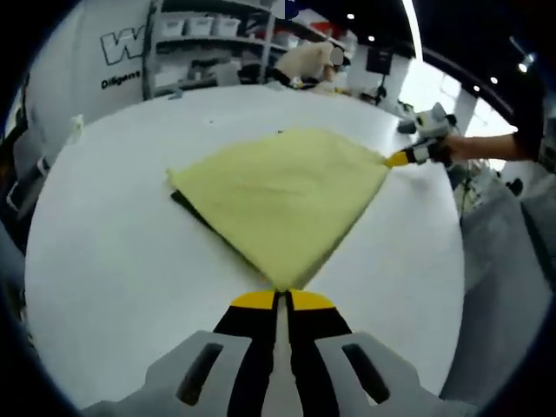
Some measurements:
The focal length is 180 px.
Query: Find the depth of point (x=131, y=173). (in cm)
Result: 21.4 cm
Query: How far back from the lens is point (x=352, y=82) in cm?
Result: 392.6 cm
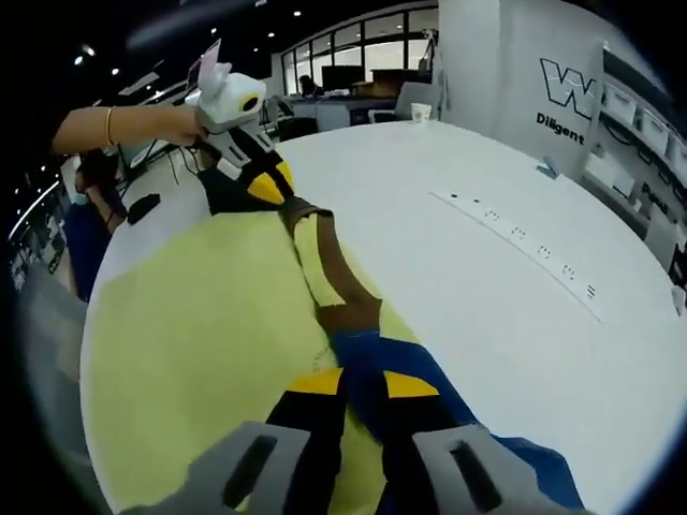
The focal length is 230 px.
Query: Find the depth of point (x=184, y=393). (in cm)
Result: 11.9 cm
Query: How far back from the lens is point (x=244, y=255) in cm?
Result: 22.6 cm
